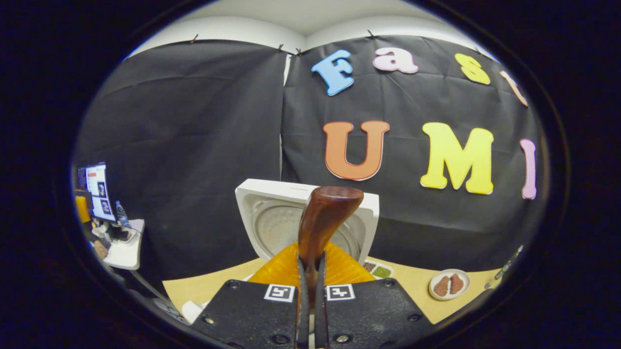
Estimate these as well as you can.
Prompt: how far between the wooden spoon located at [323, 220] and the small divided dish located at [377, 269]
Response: 57.8 centimetres

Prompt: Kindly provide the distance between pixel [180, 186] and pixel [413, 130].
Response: 120.0 centimetres

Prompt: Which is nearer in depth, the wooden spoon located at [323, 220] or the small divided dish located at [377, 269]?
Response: the wooden spoon

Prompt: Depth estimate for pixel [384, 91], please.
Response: 60.6 centimetres

